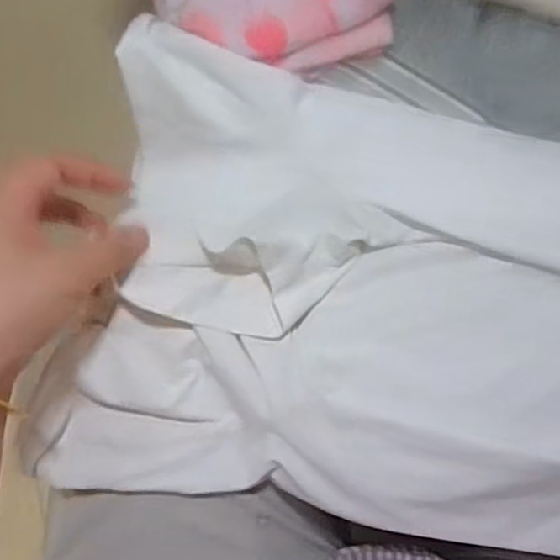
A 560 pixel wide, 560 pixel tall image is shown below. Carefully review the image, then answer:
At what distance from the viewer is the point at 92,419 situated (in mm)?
446

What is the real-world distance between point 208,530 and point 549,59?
41.1 centimetres

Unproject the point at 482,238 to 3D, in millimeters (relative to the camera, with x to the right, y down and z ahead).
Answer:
(147, -30, 449)

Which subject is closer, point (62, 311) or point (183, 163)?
point (62, 311)

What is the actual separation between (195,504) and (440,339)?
0.652 feet

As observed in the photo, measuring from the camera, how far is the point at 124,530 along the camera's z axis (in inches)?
17.74

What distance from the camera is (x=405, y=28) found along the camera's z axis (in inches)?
18.30

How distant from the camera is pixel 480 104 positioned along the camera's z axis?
45.2 cm

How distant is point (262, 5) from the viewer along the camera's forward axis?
17.92 inches

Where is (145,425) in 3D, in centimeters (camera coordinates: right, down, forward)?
(-8.3, 9.6, 43.8)

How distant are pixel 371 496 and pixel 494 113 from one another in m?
0.282

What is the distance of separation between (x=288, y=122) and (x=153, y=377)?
190mm

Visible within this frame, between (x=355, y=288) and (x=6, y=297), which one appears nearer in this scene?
(x=6, y=297)

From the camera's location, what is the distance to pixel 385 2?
45.8cm

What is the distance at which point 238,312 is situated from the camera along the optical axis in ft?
1.386

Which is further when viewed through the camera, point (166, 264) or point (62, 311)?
point (166, 264)

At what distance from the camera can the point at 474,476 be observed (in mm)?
402

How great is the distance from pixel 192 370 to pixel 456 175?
226 millimetres

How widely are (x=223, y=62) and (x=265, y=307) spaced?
162 mm

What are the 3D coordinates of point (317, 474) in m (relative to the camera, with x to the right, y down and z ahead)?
(0.026, 0.128, 0.416)

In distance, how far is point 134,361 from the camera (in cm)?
43.4
